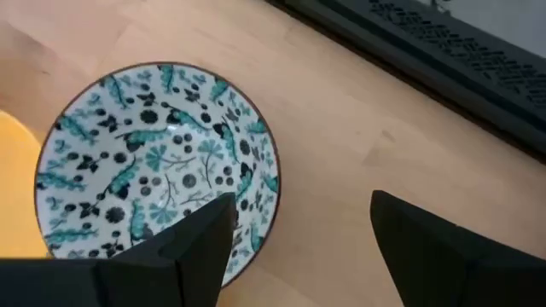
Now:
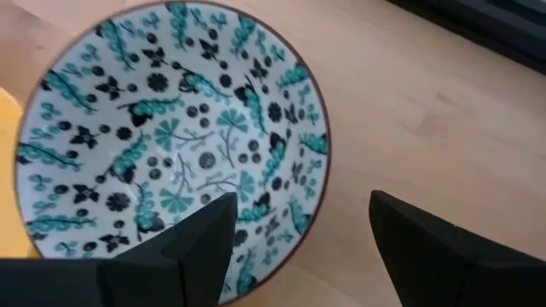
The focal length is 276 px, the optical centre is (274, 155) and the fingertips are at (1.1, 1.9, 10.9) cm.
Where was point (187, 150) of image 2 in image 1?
[173, 171]
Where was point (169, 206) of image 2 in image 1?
[157, 218]
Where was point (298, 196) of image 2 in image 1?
[256, 220]
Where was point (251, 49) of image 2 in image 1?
[225, 101]
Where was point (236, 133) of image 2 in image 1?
[214, 159]
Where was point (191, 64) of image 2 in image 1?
[177, 104]
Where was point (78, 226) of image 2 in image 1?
[84, 237]
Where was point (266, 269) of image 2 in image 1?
[229, 275]
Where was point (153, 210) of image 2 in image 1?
[144, 221]
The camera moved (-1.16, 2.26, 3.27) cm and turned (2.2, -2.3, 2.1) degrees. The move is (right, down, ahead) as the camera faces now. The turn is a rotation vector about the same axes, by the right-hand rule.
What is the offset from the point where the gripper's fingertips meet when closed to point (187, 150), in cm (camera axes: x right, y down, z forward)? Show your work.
Same point in image 1: (173, 171)
Lens distortion: small
Corrected for the turn = (173, 171) rotated by (-2.2, 2.3, -2.1) degrees = (186, 185)
Shift in y = 185 - 150 = 35 px
Pixels from centre = 185 - 155 = 30 px
Depth = (focal length × move down - pixels from centre × move ahead) / shift = (276 × 2.26 - 30 × 3.27) / 35 = (623.76 - 98.1) / 35 = 525.66 / 35 = 15.0 cm
Right of the camera = (x - centre x) × depth / focal length = (187 - 274) × 15.0 / 276 = -4.7 cm
Down from the camera = (y - centre y) × depth / focal length = (150 - 155) × 15.0 / 276 = -0.3 cm
From the fingertips = (right, down, depth) - fingertips = (-4.7, -0.3, 15.0) - (1.1, 1.9, 10.9) = (-5.8, -2.2, 4.1) cm
Would the fingertips close on that exact spot? no
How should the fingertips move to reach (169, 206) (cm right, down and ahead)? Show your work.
Same point in image 1: (157, 218)
Lens distortion: small
Corrected for the turn = (157, 218) rotated by (-2.2, 2.3, -2.1) degrees = (171, 232)
Shift in y = 232 - 206 = 26 px
Pixels from centre = 232 - 155 = 77 px
Depth = (focal length × move down - pixels from centre × move ahead) / shift = (276 × 2.26 - 77 × 3.27) / 26 = (623.76 - 251.79) / 26 = 371.97 / 26 = 14.3 cm
Right of the camera = (x - centre x) × depth / focal length = (169 - 274) × 14.3 / 276 = -5.4 cm
Down from the camera = (y - centre y) × depth / focal length = (206 - 155) × 14.3 / 276 = 2.6 cm
From the fingertips = (right, down, depth) - fingertips = (-5.4, 2.6, 14.3) - (1.1, 1.9, 10.9) = (-6.5, 0.7, 3.4) cm
Would the fingertips close on that exact spot? no
